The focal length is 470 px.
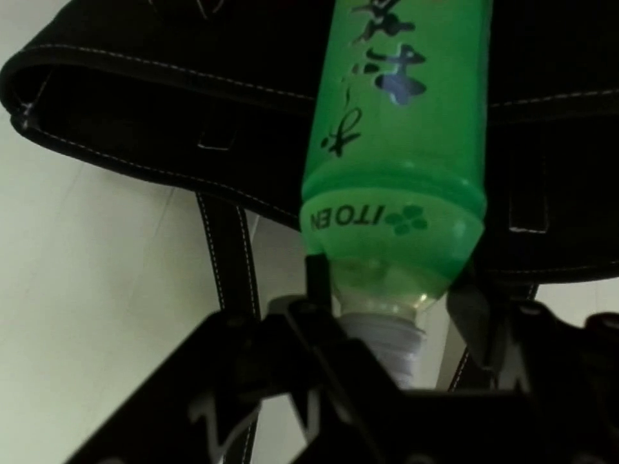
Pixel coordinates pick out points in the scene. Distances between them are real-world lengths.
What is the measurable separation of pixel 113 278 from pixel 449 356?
0.29 metres

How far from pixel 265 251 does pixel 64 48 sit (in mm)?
226

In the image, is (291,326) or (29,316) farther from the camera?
(29,316)

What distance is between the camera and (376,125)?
0.512ft

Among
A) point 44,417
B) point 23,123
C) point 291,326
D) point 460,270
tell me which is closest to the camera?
point 291,326

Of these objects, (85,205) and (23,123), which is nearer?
(23,123)

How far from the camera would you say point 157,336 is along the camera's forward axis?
373 millimetres

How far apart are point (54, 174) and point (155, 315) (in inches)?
6.22

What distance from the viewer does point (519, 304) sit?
13.0 cm

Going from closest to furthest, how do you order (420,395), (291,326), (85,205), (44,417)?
(420,395) → (291,326) → (44,417) → (85,205)

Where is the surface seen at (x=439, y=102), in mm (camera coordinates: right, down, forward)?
(43, -43, 158)

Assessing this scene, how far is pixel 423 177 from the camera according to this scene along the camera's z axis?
147 mm

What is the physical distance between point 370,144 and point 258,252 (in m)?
0.26

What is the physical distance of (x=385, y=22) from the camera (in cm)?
16.9

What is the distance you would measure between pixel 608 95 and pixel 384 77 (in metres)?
0.09

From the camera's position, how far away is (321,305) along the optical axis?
0.421ft

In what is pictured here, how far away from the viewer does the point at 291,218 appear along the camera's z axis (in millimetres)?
319

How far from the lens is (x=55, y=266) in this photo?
381 mm

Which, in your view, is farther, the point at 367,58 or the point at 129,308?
the point at 129,308

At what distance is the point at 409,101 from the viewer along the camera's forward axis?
157 millimetres

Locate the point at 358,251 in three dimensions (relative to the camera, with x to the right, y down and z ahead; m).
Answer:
(0.015, 0.006, 0.149)

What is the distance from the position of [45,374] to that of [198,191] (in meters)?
0.18

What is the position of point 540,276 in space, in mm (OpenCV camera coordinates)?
(161, 31, 333)
